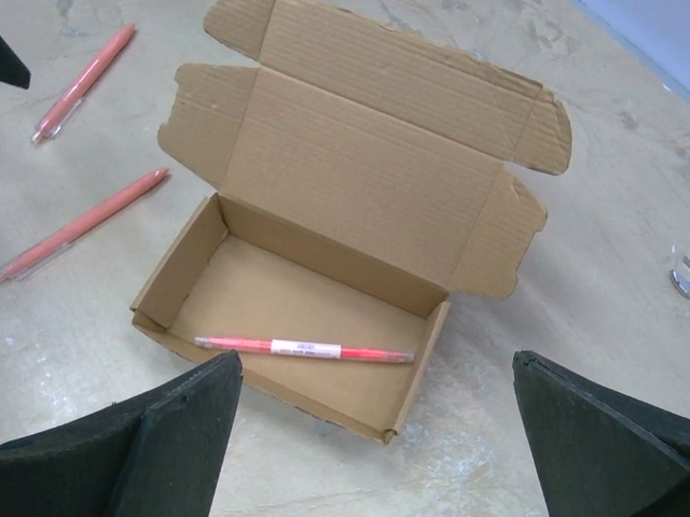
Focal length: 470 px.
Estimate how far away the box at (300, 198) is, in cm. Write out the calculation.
Real size: about 24.4 cm
Edge pixels: (159, 141), (514, 285)
Apparent size = sqrt((514 - 159)^2 + (285 - 141)^2) = 383 px
Depth = focal length * real size / apparent size = 470 * 24.4 / 383 = 29.9 cm
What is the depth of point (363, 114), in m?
0.297
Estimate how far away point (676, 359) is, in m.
0.359
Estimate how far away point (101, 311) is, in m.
0.338
